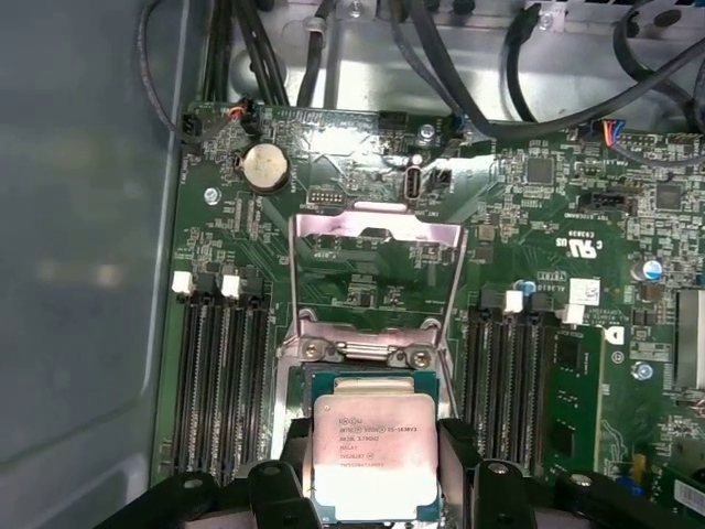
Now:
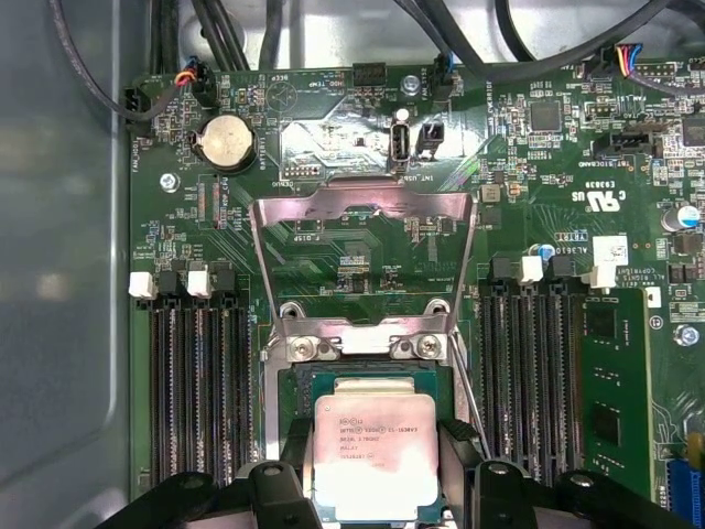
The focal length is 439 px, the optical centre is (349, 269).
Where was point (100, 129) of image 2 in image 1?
[158, 144]
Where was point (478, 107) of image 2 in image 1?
[483, 157]
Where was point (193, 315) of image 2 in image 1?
[221, 312]
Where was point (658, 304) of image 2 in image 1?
[621, 342]
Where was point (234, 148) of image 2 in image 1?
[270, 172]
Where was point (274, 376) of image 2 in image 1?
[286, 371]
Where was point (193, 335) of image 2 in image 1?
[219, 329]
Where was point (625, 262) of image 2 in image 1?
[596, 303]
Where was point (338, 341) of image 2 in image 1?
[344, 345]
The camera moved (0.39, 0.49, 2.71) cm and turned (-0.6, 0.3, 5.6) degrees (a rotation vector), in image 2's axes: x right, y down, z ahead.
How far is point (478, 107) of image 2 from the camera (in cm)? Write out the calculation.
Same point in image 1: (483, 157)
Lens distortion: small
With the camera's turn undone = (483, 157) rotated by (0.6, -0.3, -5.6) degrees = (469, 140)
Parallax in y = 140 − 107 = 33 px
Pixels from centre = 140 − 269 = -129 px
Depth = (focal length × move down − pixels from centre × move ahead) ÷ parallax = (439 × 0.49 − (-129) × 2.71) ÷ 33 = (215.11 − (-349.59)) ÷ 33 = 564.7 ÷ 33 = 17.1 cm
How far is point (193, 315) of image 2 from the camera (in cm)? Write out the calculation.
Same point in image 1: (221, 312)
Lens distortion: small
With the camera's turn undone = (221, 312) rotated by (0.6, -0.3, -5.6) degrees = (223, 320)
Parallax in x = 223 − 193 = 30 px
Pixels from centre = 223 − 349 = -126 px
Depth = (focal length × move right − pixels from centre × move ahead) ÷ parallax = (439 × 0.39 − (-126) × 2.71) ÷ 30 = (171.21 − (-341.46)) ÷ 30 = 512.67 ÷ 30 = 17.1 cm
